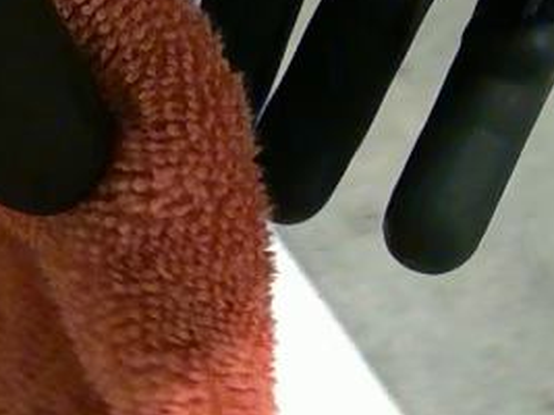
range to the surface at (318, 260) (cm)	71.1
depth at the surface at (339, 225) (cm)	69.8
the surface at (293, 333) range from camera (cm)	63.2
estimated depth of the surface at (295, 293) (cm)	68.0
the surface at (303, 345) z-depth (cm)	63.2
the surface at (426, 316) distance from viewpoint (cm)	67.6
